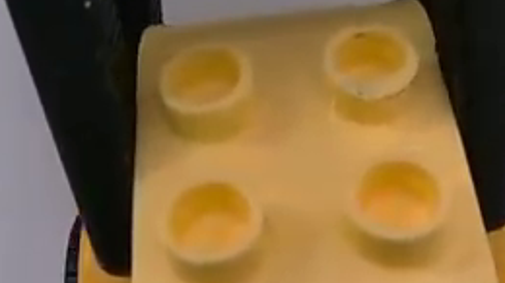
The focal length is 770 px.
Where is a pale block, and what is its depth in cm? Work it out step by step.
Pixel: (307, 187)
Opposite edges: (135, 218), (471, 180)
Span in the image = √((471 - 135)² + (218 - 180)²) = 338 px
True span ≈ 3.2 cm
Distance = focal length × true span / span in the image = 770 × 3.2 / 338 = 7.3 cm
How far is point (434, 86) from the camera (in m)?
0.079
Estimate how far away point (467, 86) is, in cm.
7.6
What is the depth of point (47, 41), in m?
0.070
